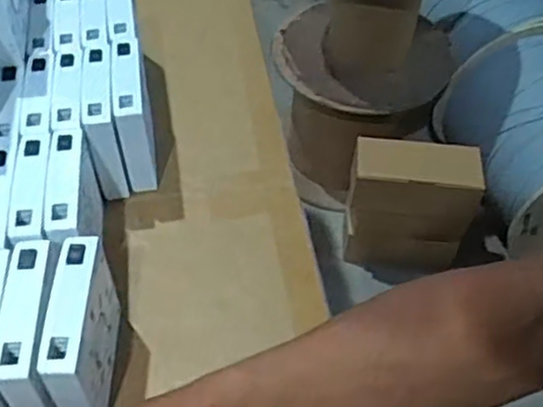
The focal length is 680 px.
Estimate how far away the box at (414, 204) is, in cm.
125.7
